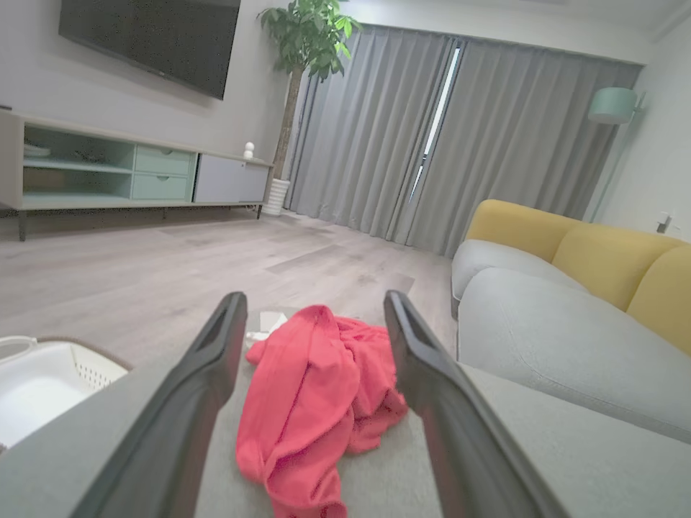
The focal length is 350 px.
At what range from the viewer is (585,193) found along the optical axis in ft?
10.98

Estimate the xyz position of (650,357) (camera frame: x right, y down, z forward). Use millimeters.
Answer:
(669, 217, 802)

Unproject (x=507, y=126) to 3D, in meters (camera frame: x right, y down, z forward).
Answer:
(1.487, -1.227, 3.432)

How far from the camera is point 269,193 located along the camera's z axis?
317.1 centimetres

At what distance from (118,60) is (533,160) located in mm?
3355

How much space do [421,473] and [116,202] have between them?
1.88 meters

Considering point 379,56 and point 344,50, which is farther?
point 379,56

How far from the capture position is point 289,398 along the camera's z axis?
267 millimetres

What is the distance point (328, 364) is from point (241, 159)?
2481 millimetres

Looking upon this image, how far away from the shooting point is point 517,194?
3.48 m

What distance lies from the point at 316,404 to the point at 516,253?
2.27 m

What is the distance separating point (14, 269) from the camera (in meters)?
1.11

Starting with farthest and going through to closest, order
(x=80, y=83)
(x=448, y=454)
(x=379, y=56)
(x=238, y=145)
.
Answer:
(x=379, y=56) > (x=238, y=145) > (x=80, y=83) > (x=448, y=454)

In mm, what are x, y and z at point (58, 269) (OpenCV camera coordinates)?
(-1071, 37, 1203)

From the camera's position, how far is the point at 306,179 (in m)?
3.98

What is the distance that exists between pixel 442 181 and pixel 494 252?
66.46 inches

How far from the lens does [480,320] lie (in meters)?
1.07

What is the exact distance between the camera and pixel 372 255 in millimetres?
2866

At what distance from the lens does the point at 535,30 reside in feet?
10.52

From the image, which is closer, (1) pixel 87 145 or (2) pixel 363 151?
(1) pixel 87 145

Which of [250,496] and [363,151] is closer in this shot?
[250,496]

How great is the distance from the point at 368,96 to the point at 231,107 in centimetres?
153.8

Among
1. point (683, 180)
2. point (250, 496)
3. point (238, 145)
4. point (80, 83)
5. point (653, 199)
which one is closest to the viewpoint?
point (250, 496)
